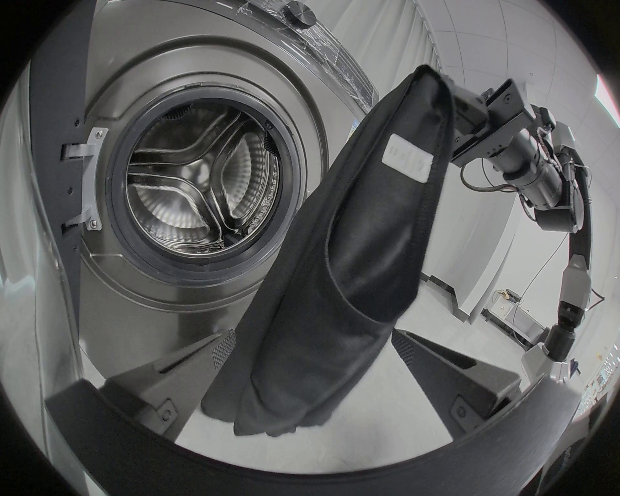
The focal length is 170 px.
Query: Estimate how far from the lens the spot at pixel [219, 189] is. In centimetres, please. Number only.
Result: 48.6
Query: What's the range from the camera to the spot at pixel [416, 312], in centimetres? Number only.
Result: 115.3
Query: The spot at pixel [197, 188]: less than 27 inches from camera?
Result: yes
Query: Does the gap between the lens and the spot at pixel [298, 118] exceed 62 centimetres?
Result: no
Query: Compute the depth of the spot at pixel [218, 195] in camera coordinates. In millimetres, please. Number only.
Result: 495
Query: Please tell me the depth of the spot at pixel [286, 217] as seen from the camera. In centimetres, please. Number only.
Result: 35.4
